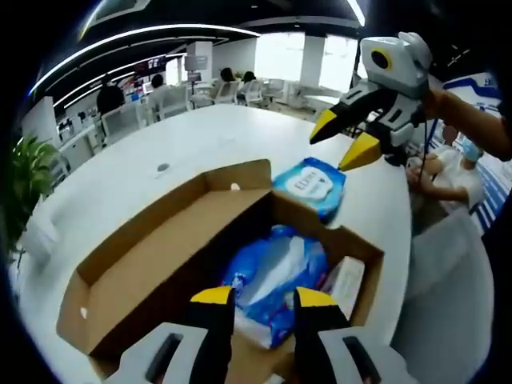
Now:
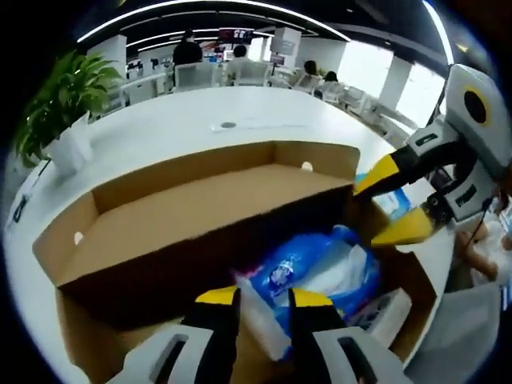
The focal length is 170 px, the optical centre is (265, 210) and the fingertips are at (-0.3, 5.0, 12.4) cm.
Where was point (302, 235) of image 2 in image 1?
[245, 247]
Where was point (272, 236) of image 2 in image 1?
[223, 256]
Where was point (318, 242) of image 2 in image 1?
[260, 247]
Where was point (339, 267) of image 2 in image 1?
[285, 260]
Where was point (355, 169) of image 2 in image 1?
[270, 177]
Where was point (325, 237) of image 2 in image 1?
[264, 241]
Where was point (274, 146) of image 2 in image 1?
[204, 177]
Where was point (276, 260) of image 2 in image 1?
[231, 273]
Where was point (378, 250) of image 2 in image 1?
[312, 234]
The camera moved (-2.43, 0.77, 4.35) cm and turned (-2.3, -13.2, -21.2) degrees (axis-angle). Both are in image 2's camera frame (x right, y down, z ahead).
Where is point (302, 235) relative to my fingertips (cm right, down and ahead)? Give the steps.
In image 1: (245, 247)
Lens distortion: small
Corrected for the turn = (245, 247) rotated by (2.3, 13.2, 21.2) degrees = (273, 237)
Parallax in x = 273 - 302 = -29 px
Pixels from centre = 273 - 265 = 8 px
Depth = (focal length * move right - pixels from centre * move ahead) / parallax = (170 * (-2.43) - 8 * 4.35) / (-29) = (-413.1 - 34.8) / (-29) = -447.9 / (-29) = 15.4 cm
Right of the camera = (x - centre x) * depth / focal length = (302 - 265) * 15.4 / 170 = 3.4 cm
Down from the camera = (y - centre y) * depth / focal length = (235 - 210) * 15.4 / 170 = 2.3 cm
From the fingertips = (right, down, depth) - fingertips = (3.4, 2.3, 15.4) - (-0.3, 5.0, 12.4) = (3.7, -2.7, 3.0) cm
Between the fingers? no
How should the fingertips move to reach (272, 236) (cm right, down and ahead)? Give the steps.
In image 1: (223, 256)
Lens distortion: too large to triangulate
Depth: about 13.7 cm
Right of the camera = (x - centre x) * depth / focal length = (272 - 265) * 13.7 / 170 = 0.6 cm
Down from the camera = (y - centre y) * depth / focal length = (236 - 210) * 13.7 / 170 = 2.1 cm
From the fingertips = (right, down, depth) - fingertips = (0.6, 2.1, 13.7) - (-0.3, 5.0, 12.4) = (0.9, -2.9, 1.3) cm
Between the fingers? no
